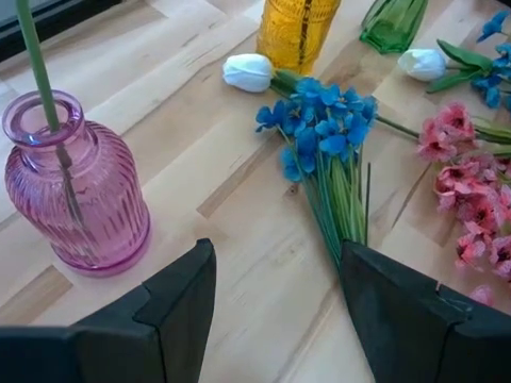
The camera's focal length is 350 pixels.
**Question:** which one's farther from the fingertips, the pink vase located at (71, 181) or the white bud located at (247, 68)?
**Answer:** The white bud

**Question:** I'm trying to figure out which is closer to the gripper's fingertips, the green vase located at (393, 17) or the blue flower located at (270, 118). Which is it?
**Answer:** The blue flower

